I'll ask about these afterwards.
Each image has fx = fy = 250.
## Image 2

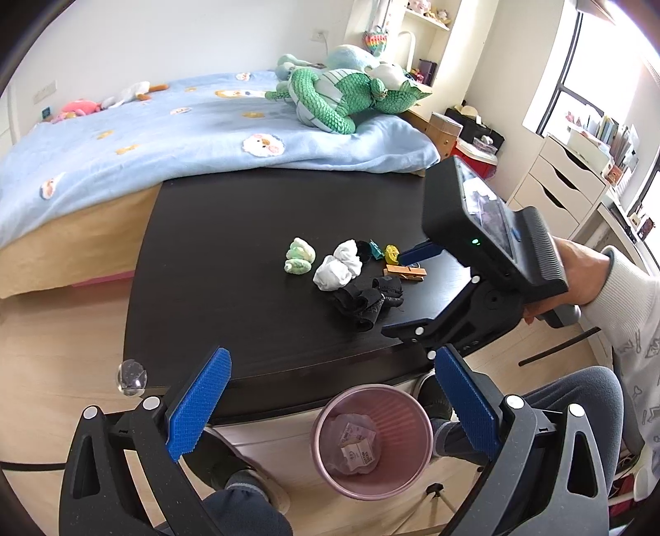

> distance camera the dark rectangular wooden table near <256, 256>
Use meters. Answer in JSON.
{"estimate_m": 0.314}
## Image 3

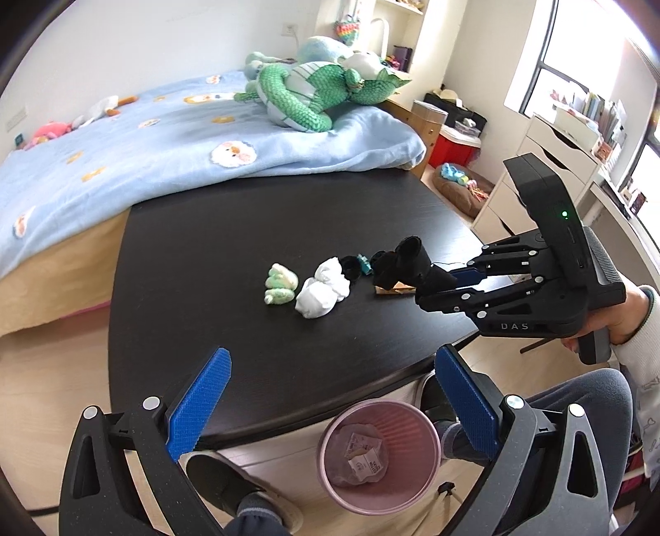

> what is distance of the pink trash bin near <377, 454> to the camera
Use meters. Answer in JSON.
{"estimate_m": 0.462}
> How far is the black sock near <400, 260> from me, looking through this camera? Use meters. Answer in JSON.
{"estimate_m": 0.199}
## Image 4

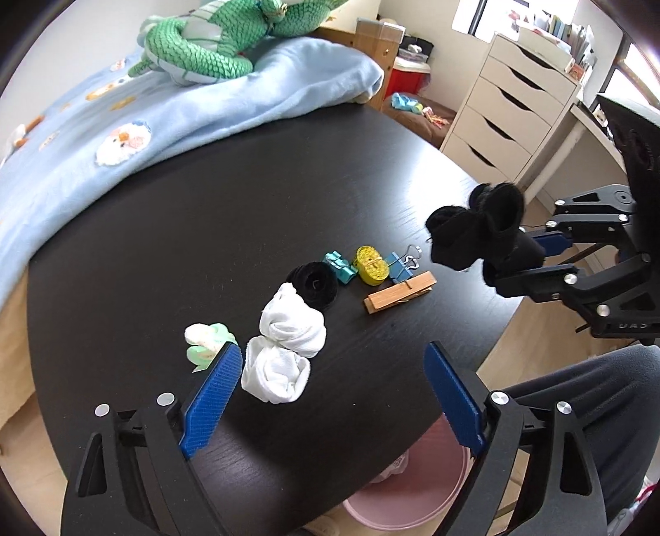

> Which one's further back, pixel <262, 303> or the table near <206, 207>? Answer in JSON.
{"estimate": "table near <206, 207>"}
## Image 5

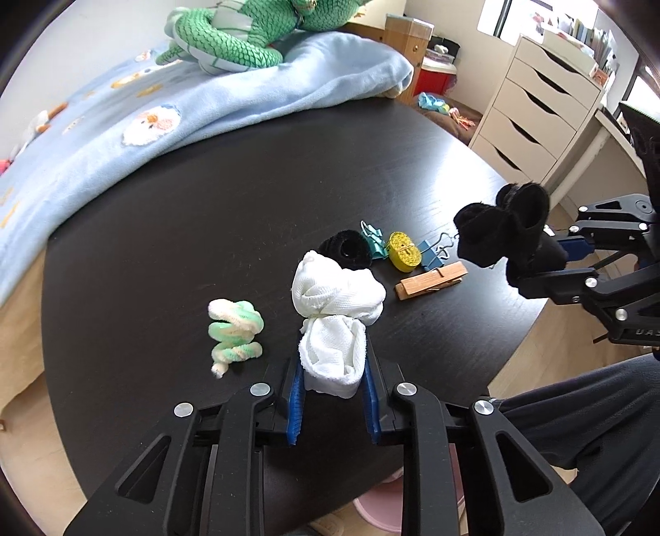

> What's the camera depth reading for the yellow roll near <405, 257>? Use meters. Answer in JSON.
{"estimate_m": 0.181}
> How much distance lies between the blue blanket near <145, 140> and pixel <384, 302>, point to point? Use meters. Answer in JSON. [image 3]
{"estimate_m": 0.690}
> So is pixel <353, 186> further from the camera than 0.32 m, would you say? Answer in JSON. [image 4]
{"estimate": false}
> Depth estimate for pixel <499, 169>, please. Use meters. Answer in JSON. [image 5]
{"estimate_m": 0.800}
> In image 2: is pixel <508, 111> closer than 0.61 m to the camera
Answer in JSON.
{"estimate": false}
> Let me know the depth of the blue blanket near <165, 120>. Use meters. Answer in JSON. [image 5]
{"estimate_m": 0.218}
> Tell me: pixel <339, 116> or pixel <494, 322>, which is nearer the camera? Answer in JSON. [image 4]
{"estimate": "pixel <494, 322>"}
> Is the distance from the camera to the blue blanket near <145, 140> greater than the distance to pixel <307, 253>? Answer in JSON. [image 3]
{"estimate": true}
